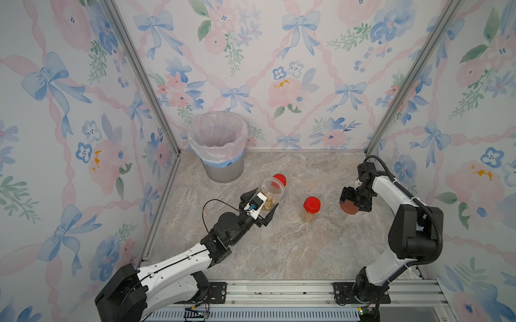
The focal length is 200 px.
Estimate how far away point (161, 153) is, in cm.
110.4
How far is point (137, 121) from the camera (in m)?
0.889
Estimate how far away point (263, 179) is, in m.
1.098
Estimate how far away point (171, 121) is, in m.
1.105
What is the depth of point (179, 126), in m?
1.139
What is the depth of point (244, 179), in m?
1.097
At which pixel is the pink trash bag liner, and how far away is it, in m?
(219, 139), 1.069 m
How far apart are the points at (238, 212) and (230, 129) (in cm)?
41.8
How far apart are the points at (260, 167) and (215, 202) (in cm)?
32.6
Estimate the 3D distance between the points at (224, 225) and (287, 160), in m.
0.716
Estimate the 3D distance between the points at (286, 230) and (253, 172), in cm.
37.7
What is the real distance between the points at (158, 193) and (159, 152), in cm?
22.6
